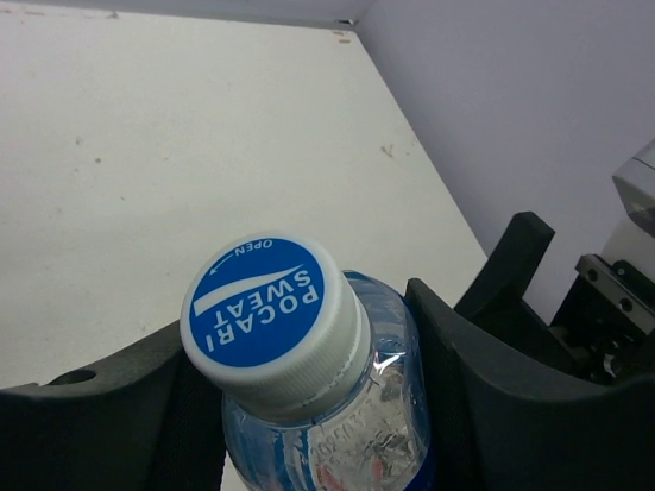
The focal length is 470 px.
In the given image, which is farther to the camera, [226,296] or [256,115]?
[256,115]

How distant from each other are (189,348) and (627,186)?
6.69 inches

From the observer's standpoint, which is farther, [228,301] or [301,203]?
[301,203]

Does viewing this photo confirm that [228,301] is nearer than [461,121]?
Yes

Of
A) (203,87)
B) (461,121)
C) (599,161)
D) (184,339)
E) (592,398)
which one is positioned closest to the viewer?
(592,398)

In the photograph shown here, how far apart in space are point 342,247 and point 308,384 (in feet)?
1.735

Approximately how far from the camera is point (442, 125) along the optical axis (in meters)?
0.832

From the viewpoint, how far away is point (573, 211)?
0.708 meters

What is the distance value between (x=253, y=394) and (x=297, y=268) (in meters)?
0.024

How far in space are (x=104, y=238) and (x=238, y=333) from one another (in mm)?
419

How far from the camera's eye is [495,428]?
71mm

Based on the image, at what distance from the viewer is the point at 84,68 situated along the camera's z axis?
0.521m

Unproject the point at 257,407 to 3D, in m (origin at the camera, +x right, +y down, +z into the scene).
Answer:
(-0.013, 0.031, 0.089)

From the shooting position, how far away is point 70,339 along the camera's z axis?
402 mm

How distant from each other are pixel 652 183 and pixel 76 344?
1.389ft

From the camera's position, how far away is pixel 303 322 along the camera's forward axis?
0.082 metres

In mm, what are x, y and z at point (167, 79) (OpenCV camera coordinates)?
(-199, -206, 577)

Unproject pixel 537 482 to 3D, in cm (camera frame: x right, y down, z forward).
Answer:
(2.8, 3.2, 6.1)

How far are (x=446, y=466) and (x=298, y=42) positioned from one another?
0.760 meters

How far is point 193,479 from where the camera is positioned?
3.85 inches

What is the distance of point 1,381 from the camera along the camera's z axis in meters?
0.366

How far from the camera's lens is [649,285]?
0.193 metres

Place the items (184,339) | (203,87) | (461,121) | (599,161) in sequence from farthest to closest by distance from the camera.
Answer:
(461,121)
(599,161)
(203,87)
(184,339)
